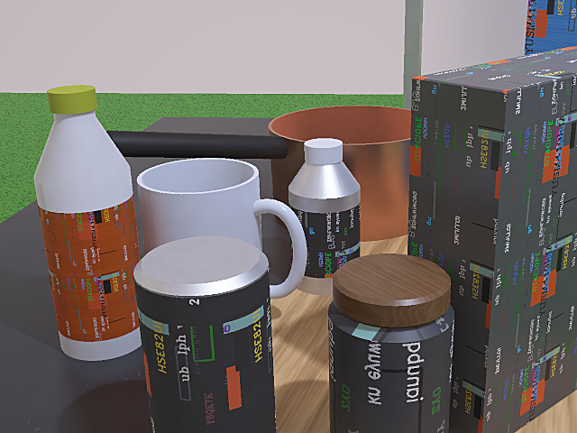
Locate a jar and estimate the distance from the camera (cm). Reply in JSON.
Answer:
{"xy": [390, 345], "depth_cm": 34.2}

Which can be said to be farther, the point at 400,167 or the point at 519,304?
the point at 400,167

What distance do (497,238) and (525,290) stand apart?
0.153 feet

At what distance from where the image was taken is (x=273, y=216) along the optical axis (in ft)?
2.48

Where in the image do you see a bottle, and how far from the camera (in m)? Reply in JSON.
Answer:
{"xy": [325, 213], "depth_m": 0.559}

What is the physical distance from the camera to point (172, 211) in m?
0.48

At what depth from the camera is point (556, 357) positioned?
422mm

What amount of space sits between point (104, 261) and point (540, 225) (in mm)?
274

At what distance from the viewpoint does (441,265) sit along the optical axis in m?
0.38

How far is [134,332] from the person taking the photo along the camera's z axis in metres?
0.51

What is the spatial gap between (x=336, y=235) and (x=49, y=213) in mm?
216

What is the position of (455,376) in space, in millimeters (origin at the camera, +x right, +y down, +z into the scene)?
(91, 87, 395)

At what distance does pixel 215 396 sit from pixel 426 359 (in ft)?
0.34

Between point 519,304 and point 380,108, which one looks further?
point 380,108

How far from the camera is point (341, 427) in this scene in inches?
14.77

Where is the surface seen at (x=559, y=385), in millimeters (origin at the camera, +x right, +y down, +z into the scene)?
(162, 101, 434)

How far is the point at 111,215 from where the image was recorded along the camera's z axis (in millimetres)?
474

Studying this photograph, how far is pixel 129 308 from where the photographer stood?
50.2 cm
